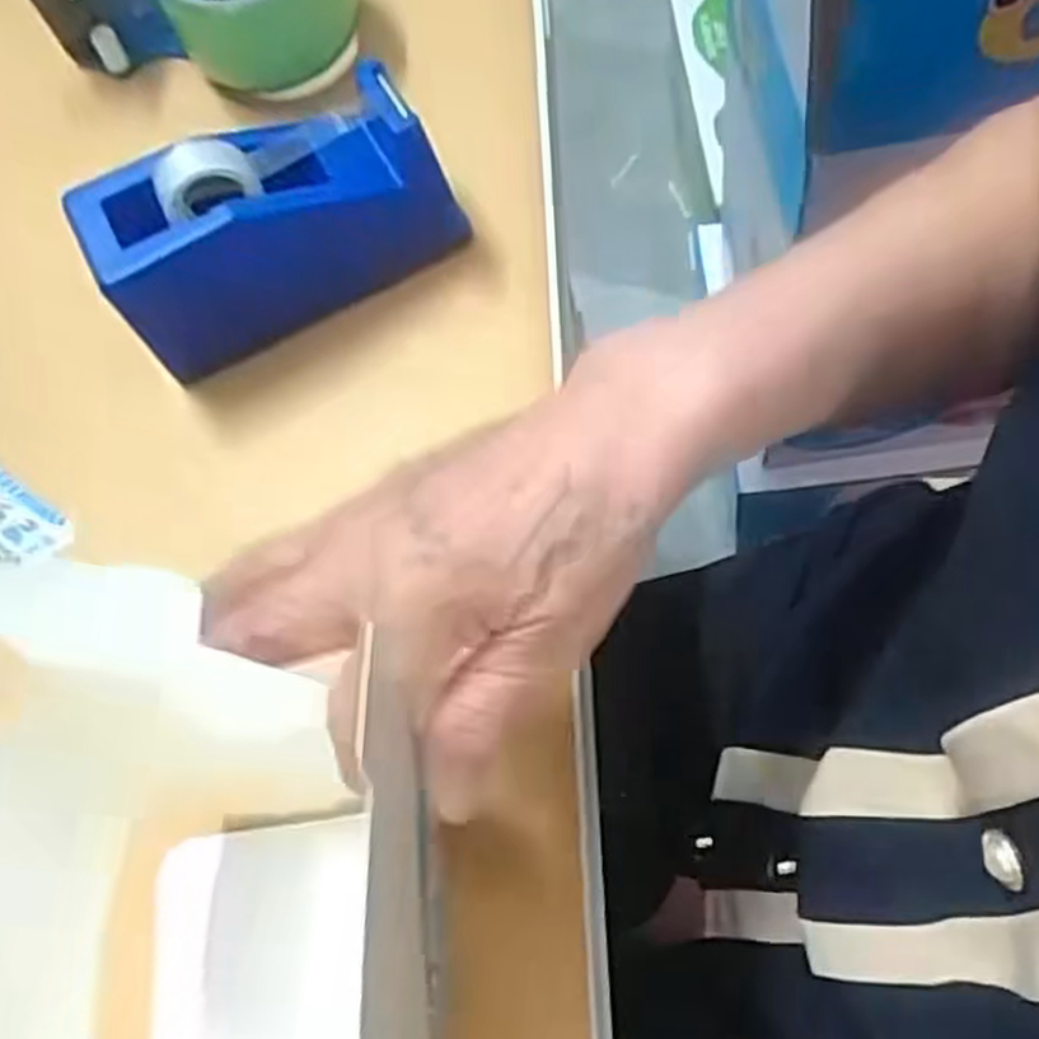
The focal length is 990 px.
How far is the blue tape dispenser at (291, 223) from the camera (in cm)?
42.7
